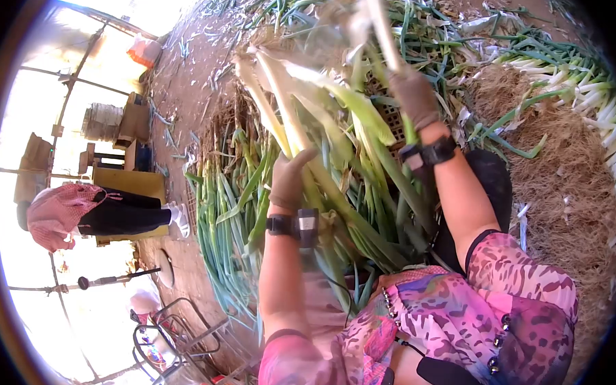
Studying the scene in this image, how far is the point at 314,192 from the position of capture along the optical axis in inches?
15.77

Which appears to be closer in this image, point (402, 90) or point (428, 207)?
point (402, 90)

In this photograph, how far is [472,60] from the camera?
0.65 meters

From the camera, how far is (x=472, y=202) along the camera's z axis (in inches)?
9.87

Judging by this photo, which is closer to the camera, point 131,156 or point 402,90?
point 402,90

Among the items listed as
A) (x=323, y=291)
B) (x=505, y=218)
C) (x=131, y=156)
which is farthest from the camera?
(x=131, y=156)

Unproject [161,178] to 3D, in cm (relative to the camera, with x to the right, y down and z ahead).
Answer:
(-139.3, -13.0, 163.9)

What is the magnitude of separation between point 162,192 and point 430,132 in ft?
6.61

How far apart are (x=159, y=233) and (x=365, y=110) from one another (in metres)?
2.25

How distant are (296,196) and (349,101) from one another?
200mm

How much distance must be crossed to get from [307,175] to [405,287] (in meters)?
0.28

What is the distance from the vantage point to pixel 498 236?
0.21 meters

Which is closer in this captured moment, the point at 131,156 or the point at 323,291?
the point at 323,291

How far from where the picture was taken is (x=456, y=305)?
0.18 metres

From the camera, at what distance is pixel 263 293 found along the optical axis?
33.5cm

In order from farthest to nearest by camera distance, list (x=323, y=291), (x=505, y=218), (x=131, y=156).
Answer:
(x=131, y=156) → (x=323, y=291) → (x=505, y=218)

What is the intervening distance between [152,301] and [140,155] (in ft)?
5.81

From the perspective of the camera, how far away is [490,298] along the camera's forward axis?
5.59 inches

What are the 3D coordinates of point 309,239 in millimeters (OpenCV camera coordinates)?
(2, 83, 370)

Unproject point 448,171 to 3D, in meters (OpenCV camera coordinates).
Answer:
(0.218, -0.032, 0.275)

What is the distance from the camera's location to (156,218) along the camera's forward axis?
53.62 inches

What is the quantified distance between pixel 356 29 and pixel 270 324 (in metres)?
0.60

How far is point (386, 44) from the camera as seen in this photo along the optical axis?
308 millimetres
